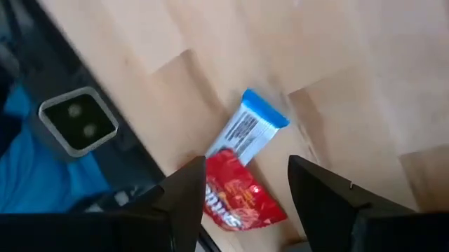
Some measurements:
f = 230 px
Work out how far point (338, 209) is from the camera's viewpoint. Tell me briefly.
Somewhere near 0.065 m.
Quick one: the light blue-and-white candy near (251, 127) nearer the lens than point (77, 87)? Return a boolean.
True
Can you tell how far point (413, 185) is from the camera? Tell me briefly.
Maybe 0.143 m.
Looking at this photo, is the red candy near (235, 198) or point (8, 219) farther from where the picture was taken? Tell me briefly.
That's the red candy near (235, 198).
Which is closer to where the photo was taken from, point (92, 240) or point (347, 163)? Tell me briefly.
Point (92, 240) is closer.
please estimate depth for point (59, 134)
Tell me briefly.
The depth is 0.162 m.
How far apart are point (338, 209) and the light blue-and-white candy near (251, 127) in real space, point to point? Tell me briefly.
approx 0.094 m
